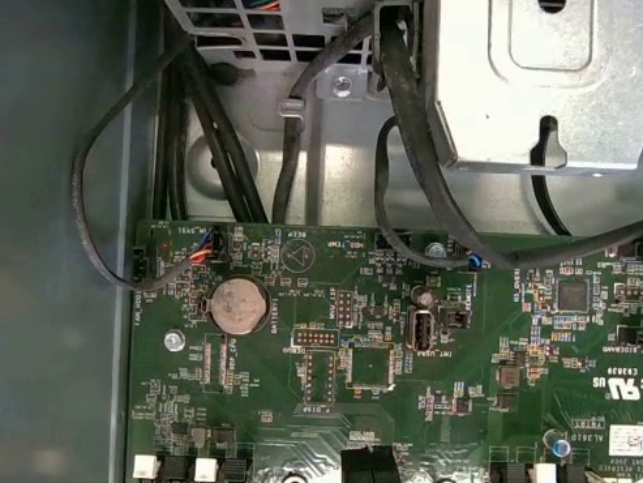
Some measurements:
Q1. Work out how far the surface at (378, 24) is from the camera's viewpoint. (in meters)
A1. 0.132

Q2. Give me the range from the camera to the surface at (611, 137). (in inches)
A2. 4.3

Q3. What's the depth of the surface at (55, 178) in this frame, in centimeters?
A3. 14.3

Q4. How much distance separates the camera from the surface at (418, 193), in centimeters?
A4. 20.4

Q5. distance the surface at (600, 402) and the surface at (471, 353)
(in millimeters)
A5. 52

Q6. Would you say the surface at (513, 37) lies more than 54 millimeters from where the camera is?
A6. Yes

